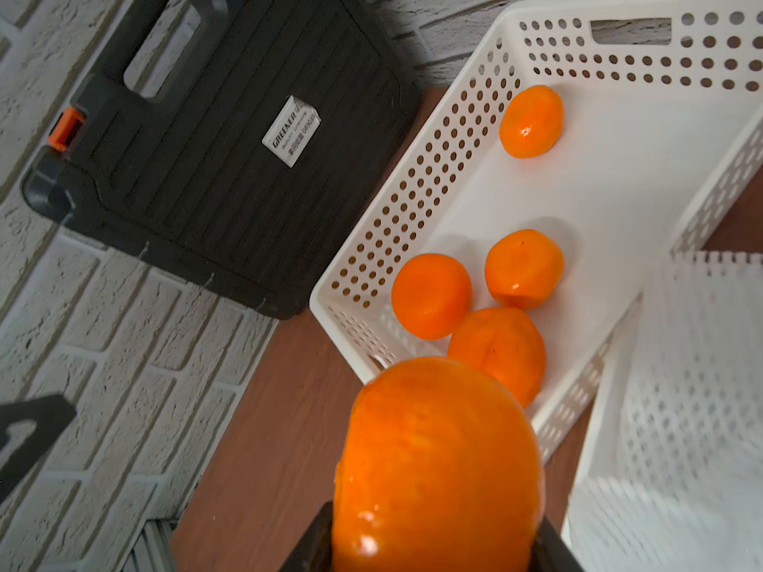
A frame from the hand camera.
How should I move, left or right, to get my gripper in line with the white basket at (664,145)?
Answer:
right
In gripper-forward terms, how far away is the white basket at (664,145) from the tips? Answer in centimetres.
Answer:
25.0 centimetres
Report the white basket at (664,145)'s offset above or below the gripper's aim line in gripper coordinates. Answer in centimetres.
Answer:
7.3 centimetres up
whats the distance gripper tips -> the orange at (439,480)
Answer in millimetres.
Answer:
33 millimetres
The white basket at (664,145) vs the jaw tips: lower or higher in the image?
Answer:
higher
